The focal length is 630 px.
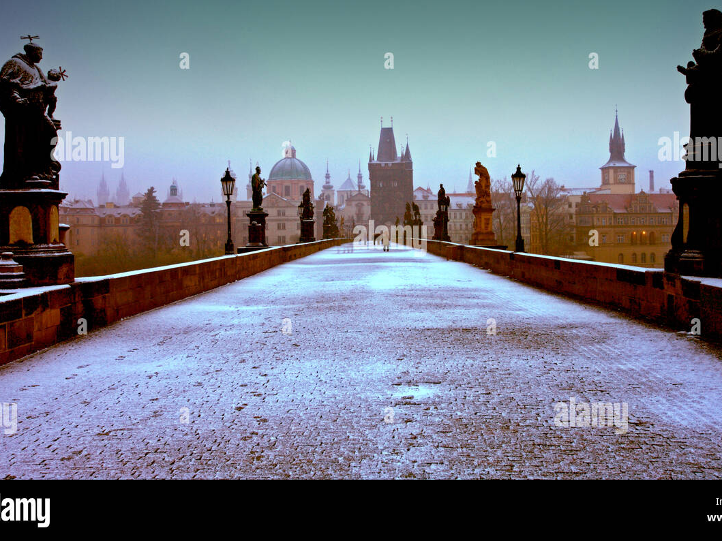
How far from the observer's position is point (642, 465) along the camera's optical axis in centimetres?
315

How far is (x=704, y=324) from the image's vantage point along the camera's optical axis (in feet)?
22.9

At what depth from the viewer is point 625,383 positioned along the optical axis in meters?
4.93

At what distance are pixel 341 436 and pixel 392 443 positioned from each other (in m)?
0.34

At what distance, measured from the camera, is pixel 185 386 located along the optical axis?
5.10 m

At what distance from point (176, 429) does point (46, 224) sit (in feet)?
16.6

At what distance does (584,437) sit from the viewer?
362cm

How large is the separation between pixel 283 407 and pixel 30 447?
5.07 ft

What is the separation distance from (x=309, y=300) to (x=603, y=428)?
28.0 ft

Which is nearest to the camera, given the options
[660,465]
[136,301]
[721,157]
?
[660,465]

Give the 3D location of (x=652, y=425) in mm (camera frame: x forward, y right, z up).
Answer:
(3816, 1810, -965)

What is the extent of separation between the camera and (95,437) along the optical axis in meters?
3.81

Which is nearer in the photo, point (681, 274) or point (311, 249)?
point (681, 274)

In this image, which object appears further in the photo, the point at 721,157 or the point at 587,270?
the point at 587,270

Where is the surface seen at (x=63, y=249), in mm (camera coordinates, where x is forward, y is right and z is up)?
(8106, -3761, 272)

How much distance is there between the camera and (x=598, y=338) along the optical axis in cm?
707

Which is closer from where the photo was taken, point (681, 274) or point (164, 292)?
point (681, 274)

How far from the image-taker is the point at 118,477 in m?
3.16

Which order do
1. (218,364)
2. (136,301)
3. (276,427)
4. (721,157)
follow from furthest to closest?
(136,301)
(721,157)
(218,364)
(276,427)

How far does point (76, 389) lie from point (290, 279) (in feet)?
42.3

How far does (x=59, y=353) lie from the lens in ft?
21.9

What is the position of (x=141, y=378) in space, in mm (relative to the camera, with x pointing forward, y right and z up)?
(5445, -1872, -923)

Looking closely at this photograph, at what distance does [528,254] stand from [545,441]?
12521 mm
